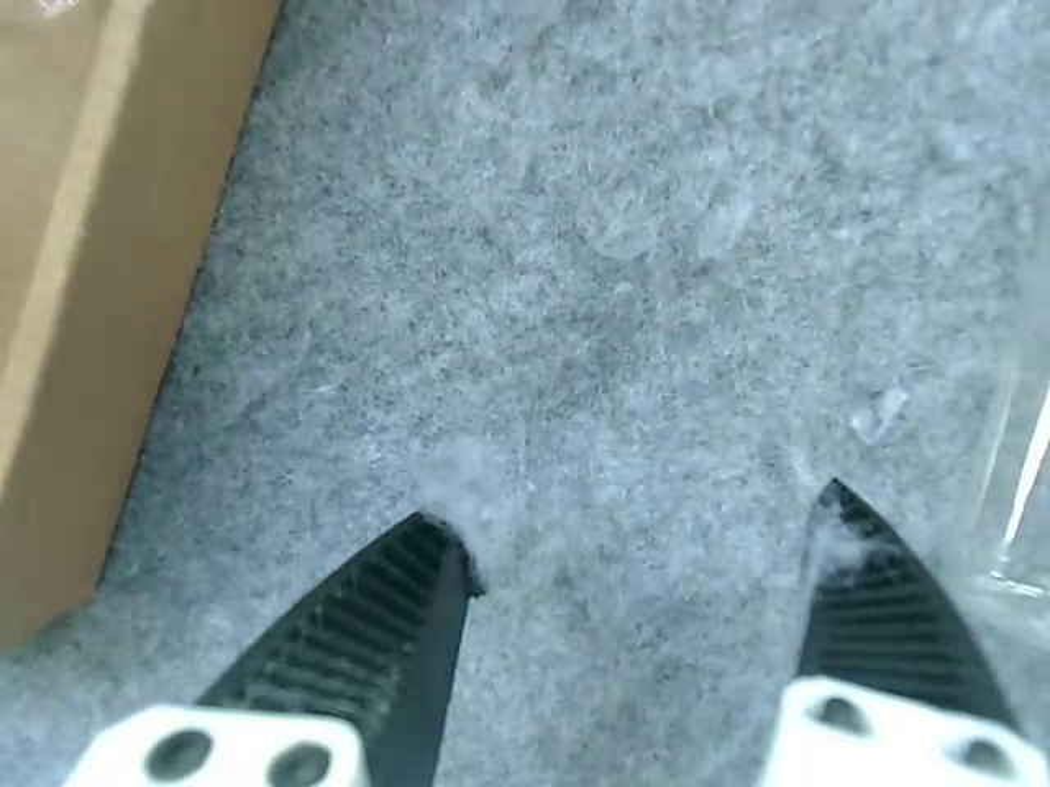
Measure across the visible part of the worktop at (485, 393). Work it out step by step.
Actual size ≈ 16.4 cm
Edge pixels: (161, 393), (1008, 393)
Size in pixels = 1008 − 161 = 847 px
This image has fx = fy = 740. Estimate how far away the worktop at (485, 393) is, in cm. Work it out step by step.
Distance from the camera = focal length × actual size ÷ size in pixels = 740 × 16.4 ÷ 847 = 14.3 cm
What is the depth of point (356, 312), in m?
0.15
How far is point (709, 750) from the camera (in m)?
0.15
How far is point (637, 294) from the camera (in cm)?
14.2
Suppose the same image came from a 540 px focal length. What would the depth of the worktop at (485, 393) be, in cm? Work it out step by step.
Distance from the camera = focal length × actual size ÷ size in pixels = 540 × 16.4 ÷ 847 = 10.5 cm
